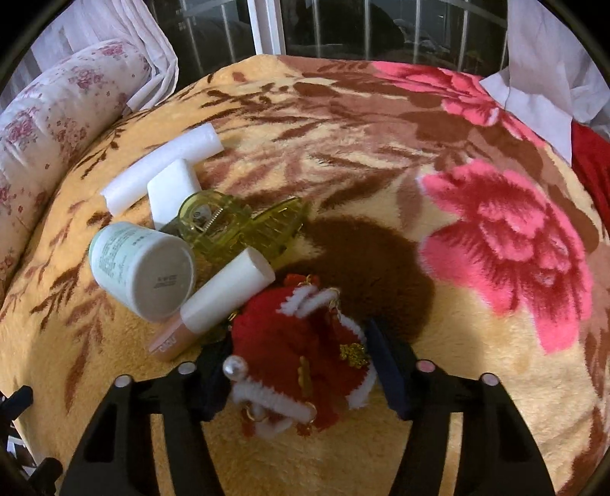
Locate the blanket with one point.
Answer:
(514, 356)

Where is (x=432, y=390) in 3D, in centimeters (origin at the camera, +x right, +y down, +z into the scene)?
(4.0, 4.0, 5.9)

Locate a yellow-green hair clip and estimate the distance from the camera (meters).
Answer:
(236, 225), 0.095 meters

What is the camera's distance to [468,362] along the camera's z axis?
0.092 m

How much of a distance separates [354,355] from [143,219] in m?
0.180

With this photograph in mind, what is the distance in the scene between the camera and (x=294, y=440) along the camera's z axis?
83 mm

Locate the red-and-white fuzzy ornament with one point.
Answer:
(301, 366)

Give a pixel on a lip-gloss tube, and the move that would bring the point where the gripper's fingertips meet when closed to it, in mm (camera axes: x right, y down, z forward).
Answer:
[217,301], offset (-38, -21, -37)

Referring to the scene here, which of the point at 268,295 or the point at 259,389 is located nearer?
the point at 259,389

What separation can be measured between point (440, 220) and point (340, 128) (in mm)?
131

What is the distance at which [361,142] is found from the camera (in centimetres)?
17.9

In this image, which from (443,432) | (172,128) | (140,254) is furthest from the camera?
(172,128)

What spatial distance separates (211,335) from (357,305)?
0.076 meters

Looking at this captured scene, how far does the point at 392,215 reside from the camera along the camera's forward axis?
13.6 centimetres

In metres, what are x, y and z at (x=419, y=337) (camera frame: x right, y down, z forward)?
(0.055, 0.036, 0.103)

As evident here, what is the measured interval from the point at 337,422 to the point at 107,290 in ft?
0.453

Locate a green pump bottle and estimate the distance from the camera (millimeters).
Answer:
(143, 269), 88 millimeters

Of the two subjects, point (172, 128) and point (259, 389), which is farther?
point (172, 128)

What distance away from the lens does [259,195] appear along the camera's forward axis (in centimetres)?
15.0

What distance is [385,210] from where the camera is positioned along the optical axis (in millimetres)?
138

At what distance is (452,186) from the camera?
0.146 m

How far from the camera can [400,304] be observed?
0.112m
